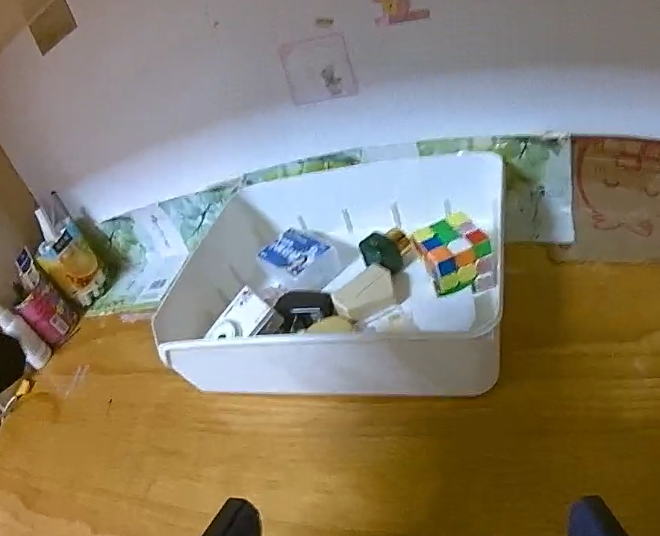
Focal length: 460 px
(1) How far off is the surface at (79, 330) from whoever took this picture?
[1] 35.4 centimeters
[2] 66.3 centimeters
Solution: [2]
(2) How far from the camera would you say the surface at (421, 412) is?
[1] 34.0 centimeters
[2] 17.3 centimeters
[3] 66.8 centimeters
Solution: [1]
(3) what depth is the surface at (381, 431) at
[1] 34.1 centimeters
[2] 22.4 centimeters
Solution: [1]
